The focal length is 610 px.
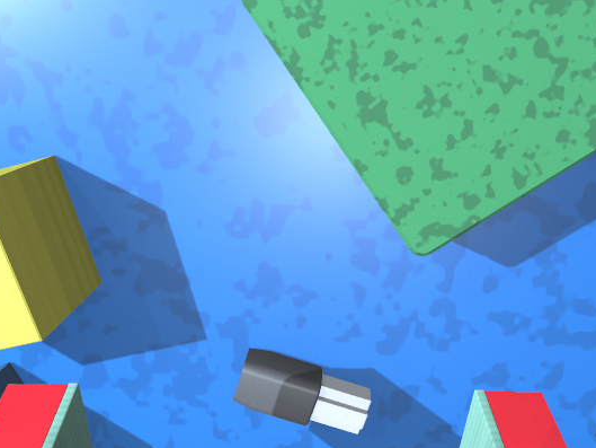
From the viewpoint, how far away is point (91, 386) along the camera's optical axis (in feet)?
0.614

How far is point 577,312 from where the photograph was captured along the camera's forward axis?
0.170m

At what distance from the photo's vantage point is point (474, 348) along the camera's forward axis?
0.175m

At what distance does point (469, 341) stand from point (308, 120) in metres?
0.078

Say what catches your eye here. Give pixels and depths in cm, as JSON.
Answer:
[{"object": "plug", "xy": [300, 392], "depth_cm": 16.7}, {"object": "sponge", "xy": [481, 61], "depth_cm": 12.4}]

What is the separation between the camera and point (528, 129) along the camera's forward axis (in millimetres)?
127

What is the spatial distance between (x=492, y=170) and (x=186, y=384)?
0.110 m

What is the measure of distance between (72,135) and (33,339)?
0.056m

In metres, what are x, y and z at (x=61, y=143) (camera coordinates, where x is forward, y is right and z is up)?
(0.167, -0.064, 0.021)

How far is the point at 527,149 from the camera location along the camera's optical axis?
128 millimetres

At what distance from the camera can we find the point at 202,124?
6.42 inches

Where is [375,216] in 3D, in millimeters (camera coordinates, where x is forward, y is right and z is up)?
(167, 21, 2)

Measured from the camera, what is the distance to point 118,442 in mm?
192

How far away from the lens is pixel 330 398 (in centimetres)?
17.1

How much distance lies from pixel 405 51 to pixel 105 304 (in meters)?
0.111
